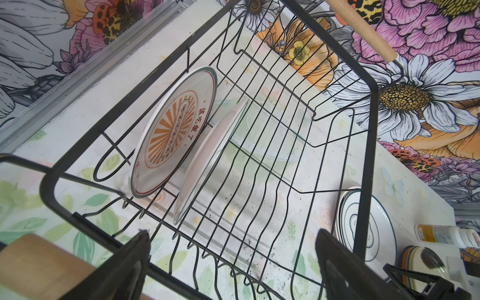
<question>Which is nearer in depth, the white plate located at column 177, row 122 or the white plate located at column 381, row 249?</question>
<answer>white plate located at column 177, row 122</answer>
